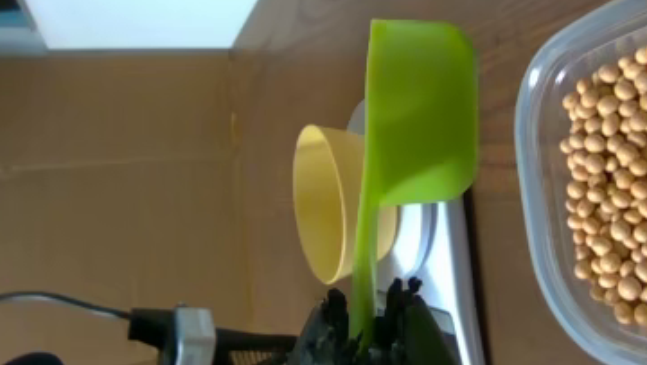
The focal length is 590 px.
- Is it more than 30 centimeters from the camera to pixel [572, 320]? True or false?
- false
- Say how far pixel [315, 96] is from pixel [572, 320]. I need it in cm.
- roughly 52.1 centimeters
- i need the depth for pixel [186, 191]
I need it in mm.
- Roughly 1176 millimeters.
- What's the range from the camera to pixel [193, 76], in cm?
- Roughly 118.9 centimeters from the viewpoint.
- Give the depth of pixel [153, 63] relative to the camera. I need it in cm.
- Looks like 116.7 centimeters.
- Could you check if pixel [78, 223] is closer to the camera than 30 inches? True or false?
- false
